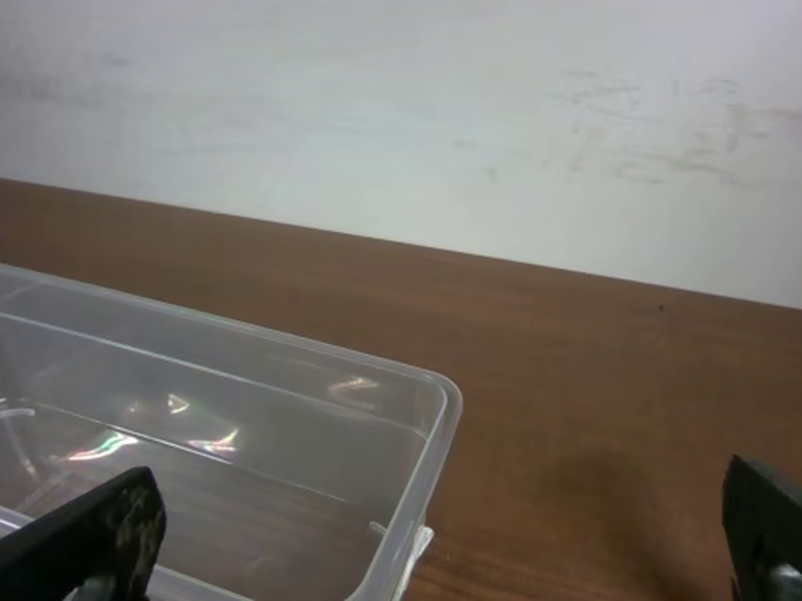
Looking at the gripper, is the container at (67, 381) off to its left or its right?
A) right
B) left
B
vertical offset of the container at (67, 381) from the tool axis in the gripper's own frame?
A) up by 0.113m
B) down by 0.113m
B
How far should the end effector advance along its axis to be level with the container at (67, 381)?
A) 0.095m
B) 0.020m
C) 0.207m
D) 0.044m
C
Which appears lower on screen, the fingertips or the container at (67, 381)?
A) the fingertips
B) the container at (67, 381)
A
